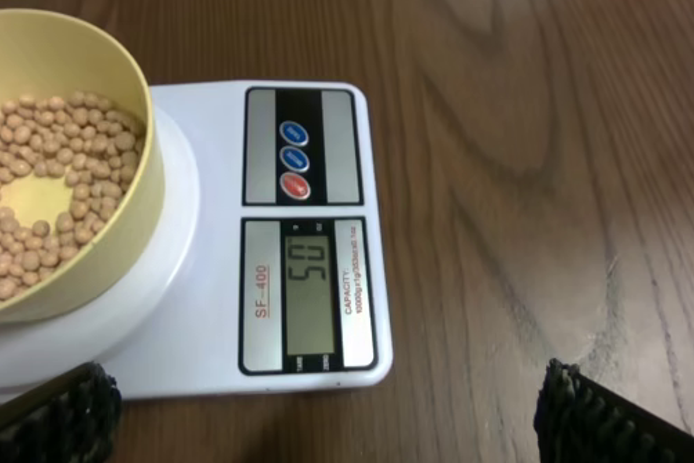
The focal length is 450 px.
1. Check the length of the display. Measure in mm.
50 millimetres
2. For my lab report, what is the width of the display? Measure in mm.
19 millimetres
